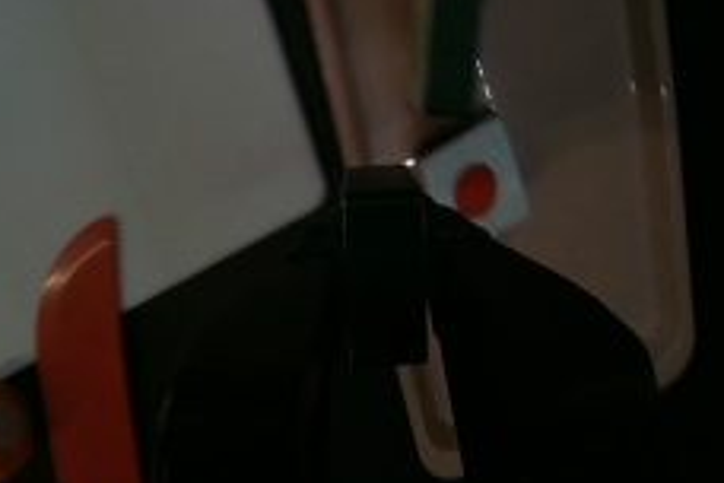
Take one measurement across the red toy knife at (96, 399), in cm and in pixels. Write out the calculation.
Physical size ≈ 3.8 cm
Edges: (46, 405), (128, 396)
Apparent size = √((128 - 46)² + (405 - 396)²) = 82 px
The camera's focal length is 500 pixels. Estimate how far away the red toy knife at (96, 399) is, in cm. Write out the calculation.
Depth = focal length · physical size / apparent size = 500 · 3.8 / 82 = 23.2 cm
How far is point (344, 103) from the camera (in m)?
0.210
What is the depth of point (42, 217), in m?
0.216
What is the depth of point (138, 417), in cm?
23.8
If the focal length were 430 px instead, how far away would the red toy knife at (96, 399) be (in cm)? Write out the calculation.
Depth = focal length · physical size / apparent size = 430 · 3.8 / 82 = 19.9 cm
